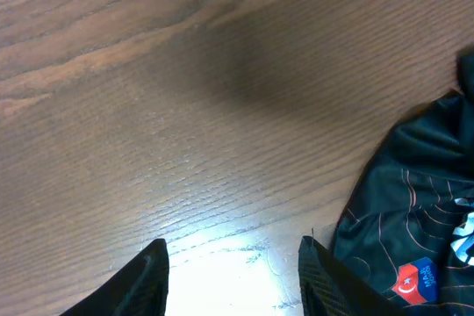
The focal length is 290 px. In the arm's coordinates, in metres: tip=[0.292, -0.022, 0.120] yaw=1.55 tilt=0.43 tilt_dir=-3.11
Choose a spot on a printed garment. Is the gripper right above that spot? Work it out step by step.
Printed garment: pixel (424, 240)
Where the gripper would land: (236, 201)
Gap right in the image ~ 0.147 m
Gap up in the image ~ -0.029 m
Image right, in the arm's axes = (cos(yaw), sin(yaw)) = (cos(1.55), sin(1.55)) = (0.021, 1.000)
Image up, in the arm's axes = (-sin(yaw), cos(yaw)) = (-1.000, 0.021)
Move = gap right * image right + gap up * image up = 0.147 * (0.021, 1.000) + (-0.029) * (-1.000, 0.021) = (0.032, 0.146) m
Goal = tip + move = (0.292, -0.022) + (0.032, 0.146) = (0.324, 0.124) m
Distance to move = sqrt(0.032**2 + 0.146**2) = 0.149 m
Lined up (within 0.02 m)? 0.149 >= 0.02, so no
